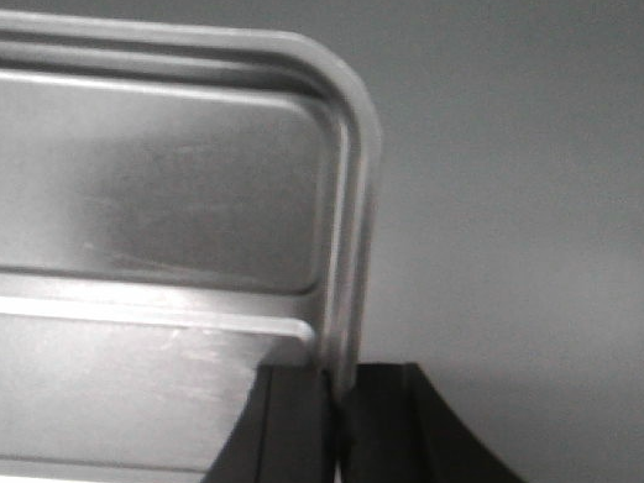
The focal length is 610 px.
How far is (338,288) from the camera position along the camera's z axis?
0.371 ft

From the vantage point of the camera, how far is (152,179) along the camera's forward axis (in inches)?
4.43

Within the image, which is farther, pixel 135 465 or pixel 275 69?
pixel 135 465

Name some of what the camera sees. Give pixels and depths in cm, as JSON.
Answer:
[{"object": "tray", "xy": [135, 239], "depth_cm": 11.5}]

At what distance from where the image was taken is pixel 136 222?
0.375ft

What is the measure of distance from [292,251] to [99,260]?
0.037 m

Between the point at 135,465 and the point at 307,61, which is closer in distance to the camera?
the point at 307,61

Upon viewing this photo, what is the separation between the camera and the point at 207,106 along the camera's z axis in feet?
0.355

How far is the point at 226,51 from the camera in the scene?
3.94 inches

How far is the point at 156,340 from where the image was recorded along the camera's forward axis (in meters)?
0.119

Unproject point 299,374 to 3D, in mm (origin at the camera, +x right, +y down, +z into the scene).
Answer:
(-4, 23, 105)

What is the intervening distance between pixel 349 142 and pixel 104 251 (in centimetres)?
5.1

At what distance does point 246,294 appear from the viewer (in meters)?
0.117

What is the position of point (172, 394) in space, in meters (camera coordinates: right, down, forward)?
(-0.030, 0.031, 0.122)

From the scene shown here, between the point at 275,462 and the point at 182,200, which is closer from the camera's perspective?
the point at 275,462

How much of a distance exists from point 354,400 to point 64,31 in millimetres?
77

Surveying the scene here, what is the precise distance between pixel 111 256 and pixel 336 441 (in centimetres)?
5.5

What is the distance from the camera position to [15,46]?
10.4 centimetres
